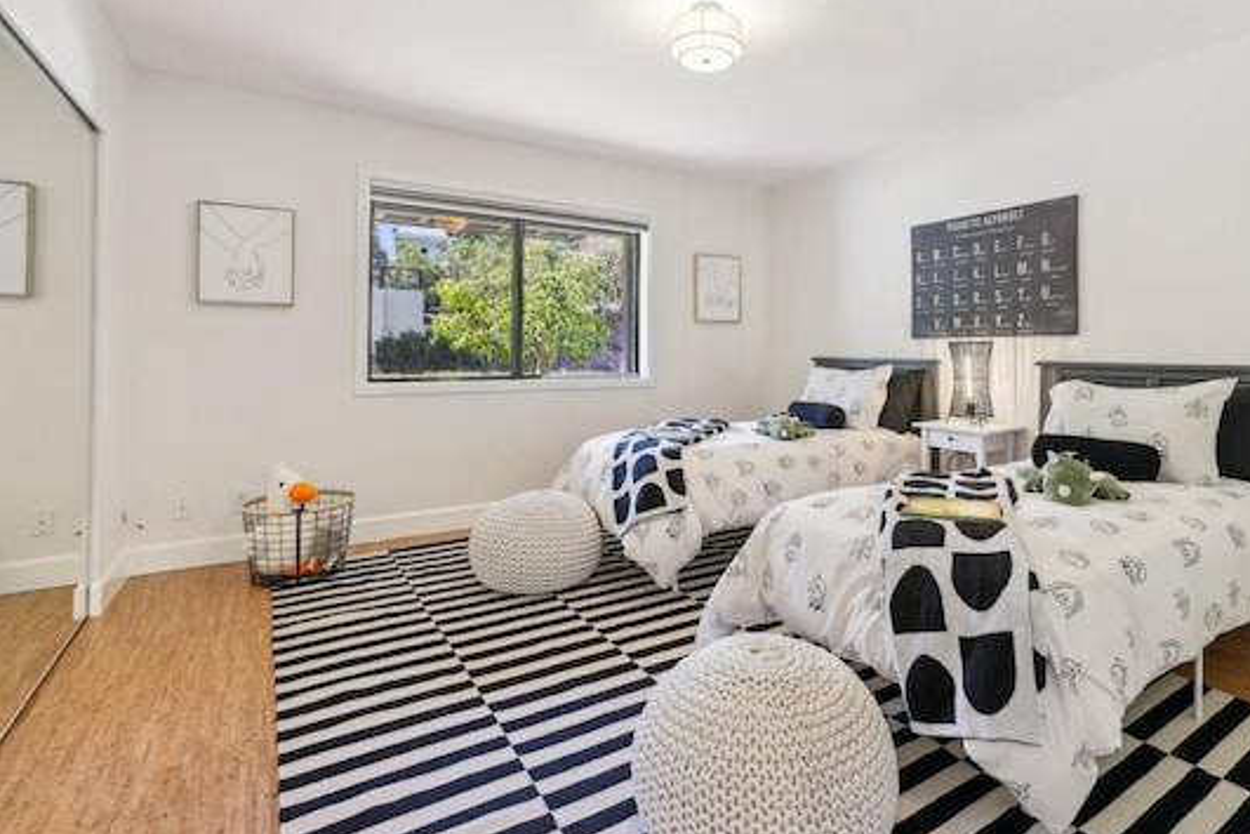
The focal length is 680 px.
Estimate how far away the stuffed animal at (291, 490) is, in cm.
320.1
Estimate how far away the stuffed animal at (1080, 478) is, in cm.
225.8
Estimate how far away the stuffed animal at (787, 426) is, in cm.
370.1
